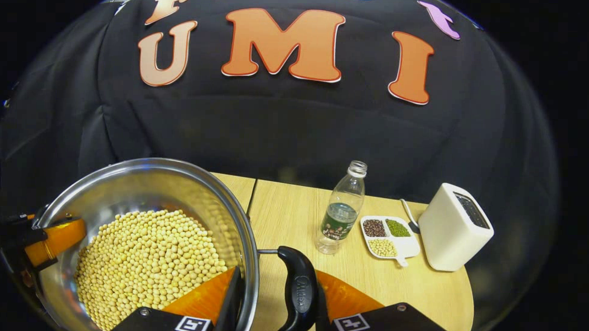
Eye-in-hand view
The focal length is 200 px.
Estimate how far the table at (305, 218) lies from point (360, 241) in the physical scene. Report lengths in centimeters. Going straight from point (360, 241) to the table at (305, 218) covers 14.7 centimeters.
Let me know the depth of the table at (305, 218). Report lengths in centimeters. From the lens, the table at (305, 218) is about 45.2 centimeters away.
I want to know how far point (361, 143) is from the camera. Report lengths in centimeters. The image puts point (361, 143) at a depth of 58.9 centimeters.
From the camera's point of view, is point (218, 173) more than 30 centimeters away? Yes
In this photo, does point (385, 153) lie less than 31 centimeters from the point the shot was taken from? No
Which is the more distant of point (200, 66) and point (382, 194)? When point (200, 66) and point (382, 194) are compared by camera distance, the farther is point (382, 194).
